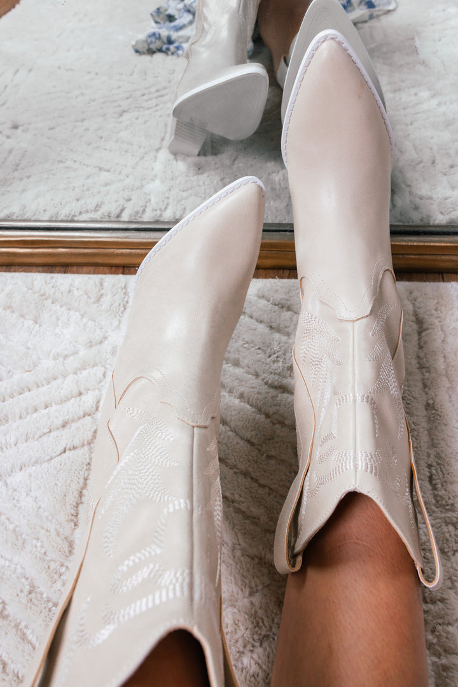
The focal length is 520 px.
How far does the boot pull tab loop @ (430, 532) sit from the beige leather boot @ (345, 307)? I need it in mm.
144 mm.

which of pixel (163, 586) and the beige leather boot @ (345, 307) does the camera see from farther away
The beige leather boot @ (345, 307).

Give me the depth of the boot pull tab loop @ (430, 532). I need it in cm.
28.5 cm.

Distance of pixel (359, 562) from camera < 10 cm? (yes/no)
No.

